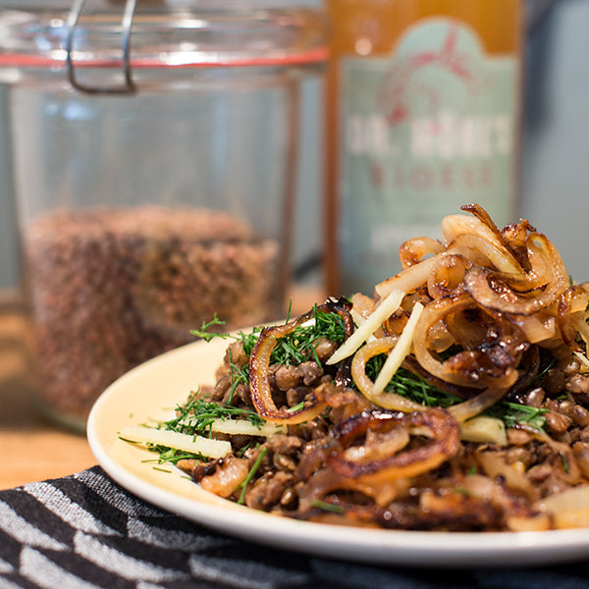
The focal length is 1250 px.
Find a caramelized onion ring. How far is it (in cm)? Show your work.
Position in the image: (401, 459)
Opposite edges: (328, 455), (459, 434)
Span in pixels = sqrt((459 - 328)^2 + (455 - 434)^2) = 133 px
Physical span: about 3.4 cm
Distance from the camera = focal length * physical span / span in pixels = 1250 * 3.4 / 133 = 32.0 cm
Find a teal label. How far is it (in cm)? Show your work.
Position in the image: (421, 143)
Opposite edges: (354, 291), (470, 29)
Span in pixels = sqrt((470 - 354)^2 + (291 - 29)^2) = 287 px
Physical span: about 12.5 cm
Distance from the camera = focal length * physical span / span in pixels = 1250 * 12.5 / 287 = 54.4 cm
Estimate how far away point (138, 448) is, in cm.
35.9
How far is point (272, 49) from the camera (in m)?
0.472
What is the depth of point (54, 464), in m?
0.434
